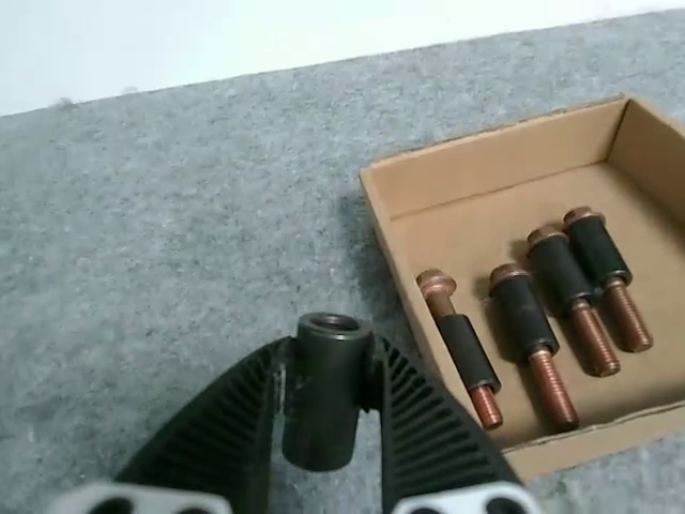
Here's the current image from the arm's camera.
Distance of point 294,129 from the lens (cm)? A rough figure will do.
~35 cm
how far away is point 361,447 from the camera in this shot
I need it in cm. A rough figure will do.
~19 cm
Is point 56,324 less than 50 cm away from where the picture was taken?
Yes
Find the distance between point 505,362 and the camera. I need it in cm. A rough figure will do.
~20 cm
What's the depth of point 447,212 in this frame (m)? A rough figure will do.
~0.27 m
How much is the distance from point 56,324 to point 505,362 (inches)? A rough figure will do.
~9 in
